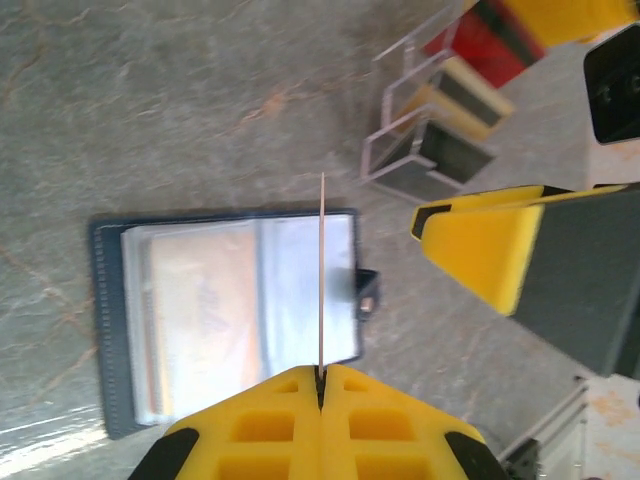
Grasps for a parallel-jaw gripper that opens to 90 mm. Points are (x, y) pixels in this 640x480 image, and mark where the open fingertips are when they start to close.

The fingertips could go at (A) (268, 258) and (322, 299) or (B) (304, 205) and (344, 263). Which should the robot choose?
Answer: A

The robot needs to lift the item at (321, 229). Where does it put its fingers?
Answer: [[272, 260], [332, 271]]

